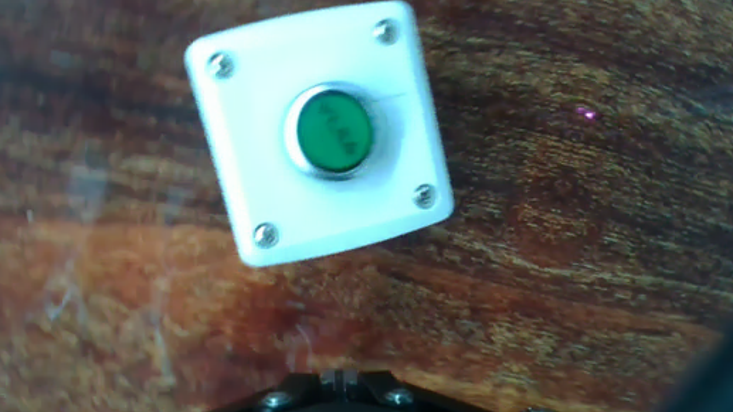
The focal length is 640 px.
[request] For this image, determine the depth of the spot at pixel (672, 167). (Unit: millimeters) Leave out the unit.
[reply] 304
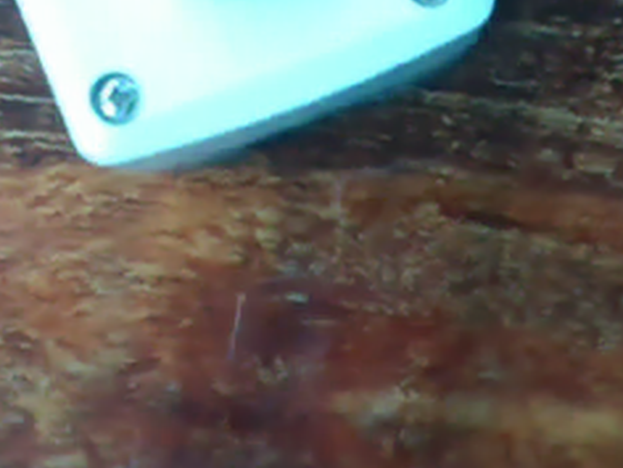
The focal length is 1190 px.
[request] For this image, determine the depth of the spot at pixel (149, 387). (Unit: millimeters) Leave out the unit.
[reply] 261
